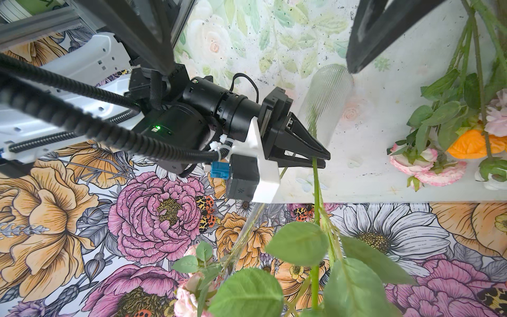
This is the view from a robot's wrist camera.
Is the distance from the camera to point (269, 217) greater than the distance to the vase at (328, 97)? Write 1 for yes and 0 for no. 1
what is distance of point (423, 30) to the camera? About 27.3 centimetres.
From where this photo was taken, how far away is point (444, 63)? About 28.6 centimetres.
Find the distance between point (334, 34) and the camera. About 32.6 centimetres.
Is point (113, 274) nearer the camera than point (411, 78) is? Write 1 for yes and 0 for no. 0
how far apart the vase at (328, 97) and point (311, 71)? About 9.7 centimetres.
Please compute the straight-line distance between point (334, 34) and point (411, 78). About 15.6 centimetres.
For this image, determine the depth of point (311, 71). About 39.0 centimetres.
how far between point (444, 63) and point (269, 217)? About 79.6 centimetres.
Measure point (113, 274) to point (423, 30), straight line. About 96.3 centimetres.
